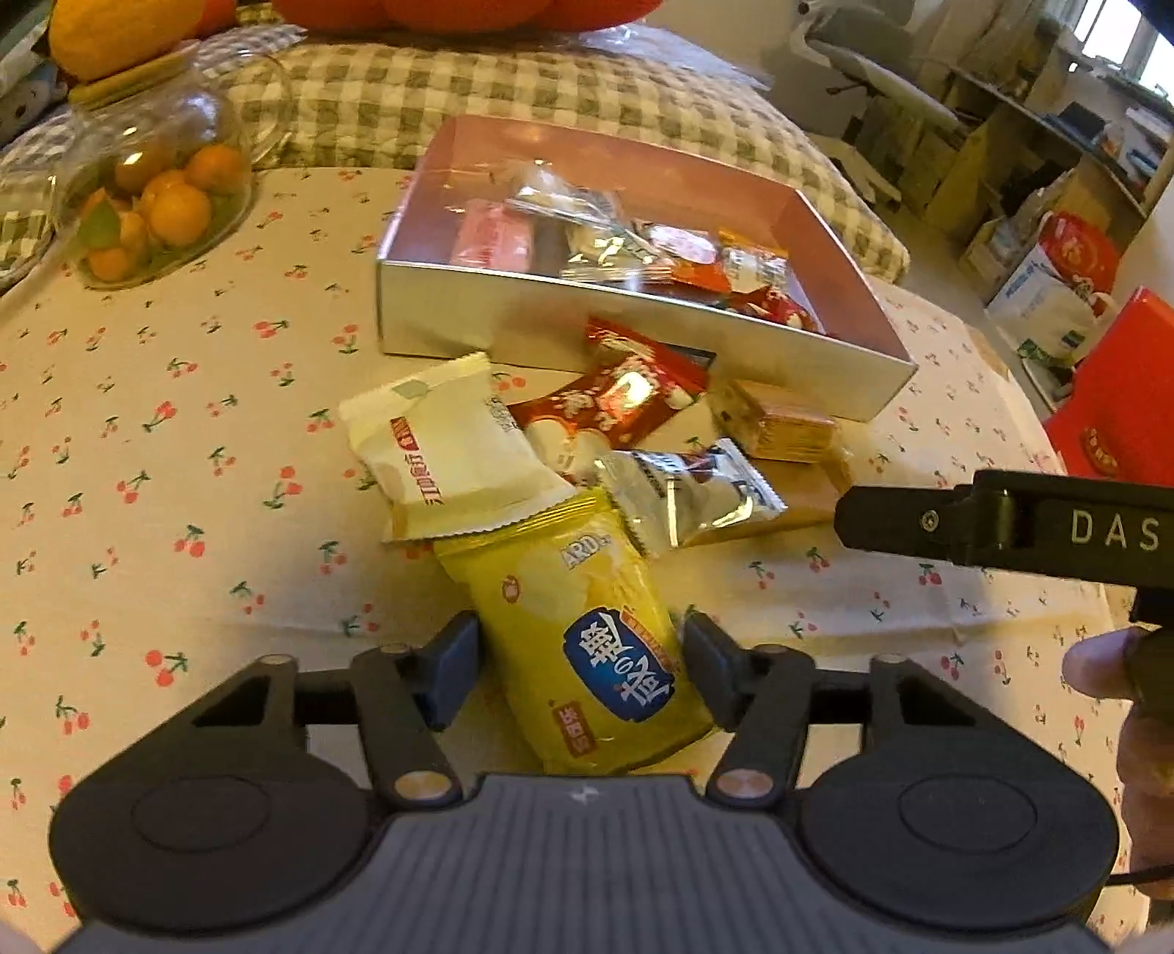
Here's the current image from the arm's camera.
(1) In the camera image, is it false that the white packet at <448, 448> isn't on the silver packet at <690, 489>'s right?
Solution: no
(2) If a gradient fades the image to black at its top edge, which of the yellow chip packet at <588, 654> or the silver packet at <690, 489> would be dimmed more?
Solution: the silver packet
